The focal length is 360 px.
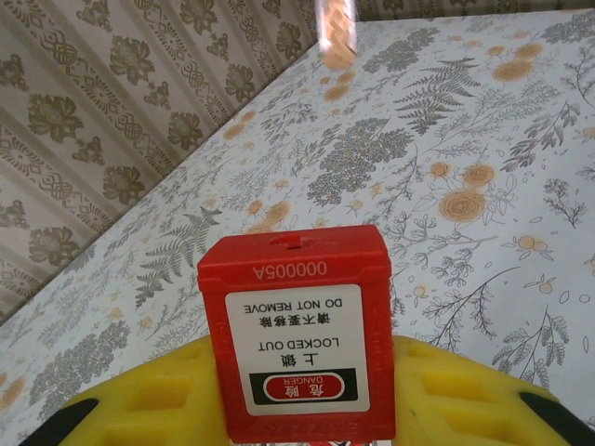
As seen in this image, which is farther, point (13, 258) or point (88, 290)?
point (13, 258)

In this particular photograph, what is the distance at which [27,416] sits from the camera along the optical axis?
1.257ft

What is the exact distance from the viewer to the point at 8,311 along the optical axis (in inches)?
21.75

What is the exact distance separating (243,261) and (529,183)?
0.336 meters

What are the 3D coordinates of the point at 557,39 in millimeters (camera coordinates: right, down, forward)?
(311, -223, 435)

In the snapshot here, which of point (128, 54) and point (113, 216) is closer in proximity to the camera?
point (128, 54)

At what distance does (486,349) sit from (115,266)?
1.502 ft

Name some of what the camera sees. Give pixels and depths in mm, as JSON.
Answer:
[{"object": "red padlock", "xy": [297, 325], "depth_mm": 73}]

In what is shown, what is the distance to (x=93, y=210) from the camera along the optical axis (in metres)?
0.585

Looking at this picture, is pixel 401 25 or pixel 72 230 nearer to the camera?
pixel 72 230

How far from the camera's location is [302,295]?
7.2 cm

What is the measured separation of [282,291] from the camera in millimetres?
72

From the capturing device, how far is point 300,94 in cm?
60.4

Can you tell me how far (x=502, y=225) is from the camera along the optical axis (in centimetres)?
30.8

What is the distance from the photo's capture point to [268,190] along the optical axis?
470 millimetres

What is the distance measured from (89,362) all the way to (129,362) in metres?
0.061

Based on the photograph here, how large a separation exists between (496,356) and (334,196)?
22.8cm

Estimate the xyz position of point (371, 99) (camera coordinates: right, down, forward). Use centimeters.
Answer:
(10.0, -17.5, 51.0)
